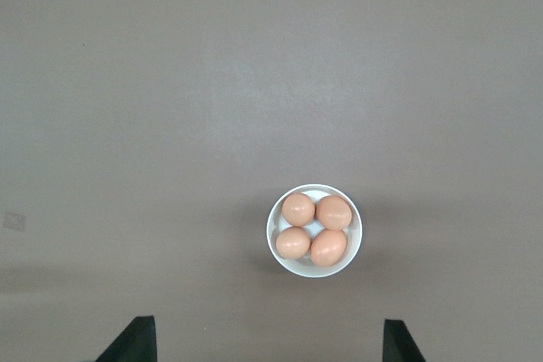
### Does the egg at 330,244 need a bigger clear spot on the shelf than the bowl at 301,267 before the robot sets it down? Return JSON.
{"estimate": "no"}

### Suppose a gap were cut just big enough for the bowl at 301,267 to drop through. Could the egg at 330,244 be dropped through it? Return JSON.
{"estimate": "yes"}

